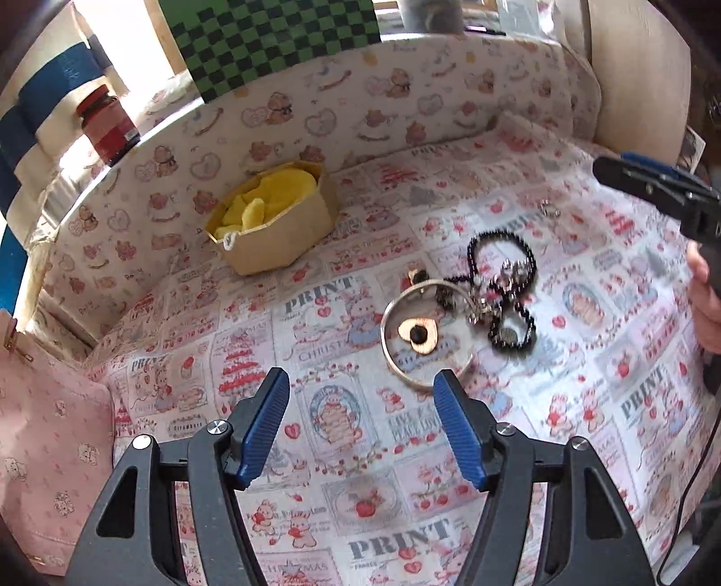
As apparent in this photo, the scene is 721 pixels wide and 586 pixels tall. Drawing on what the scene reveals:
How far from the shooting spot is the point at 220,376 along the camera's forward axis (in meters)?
0.172

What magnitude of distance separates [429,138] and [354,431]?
33.9 centimetres

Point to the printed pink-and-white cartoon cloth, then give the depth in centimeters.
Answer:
(343, 433), 13.7 centimeters

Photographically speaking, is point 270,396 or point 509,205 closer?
point 270,396

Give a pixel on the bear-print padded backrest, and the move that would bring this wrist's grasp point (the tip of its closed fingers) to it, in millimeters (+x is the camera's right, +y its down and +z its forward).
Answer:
(406,99), offset (55, -266, 123)

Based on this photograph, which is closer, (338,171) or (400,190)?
(400,190)

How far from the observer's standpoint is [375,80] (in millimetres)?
226

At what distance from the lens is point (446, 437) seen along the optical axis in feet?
0.410

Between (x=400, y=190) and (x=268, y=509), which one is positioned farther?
(x=400, y=190)

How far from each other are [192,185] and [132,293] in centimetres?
19.8

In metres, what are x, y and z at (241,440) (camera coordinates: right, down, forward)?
(-0.034, 0.040, 0.068)

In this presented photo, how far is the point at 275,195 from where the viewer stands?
263 mm

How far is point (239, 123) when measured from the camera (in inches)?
8.63

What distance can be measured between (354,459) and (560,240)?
0.216m

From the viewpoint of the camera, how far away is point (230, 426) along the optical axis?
0.072 m

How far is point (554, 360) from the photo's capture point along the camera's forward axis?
132 mm

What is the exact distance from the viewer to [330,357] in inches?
6.49

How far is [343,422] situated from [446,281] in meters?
0.110

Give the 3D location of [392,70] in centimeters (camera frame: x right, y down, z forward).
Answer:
(3.6, -24.9, 21.9)
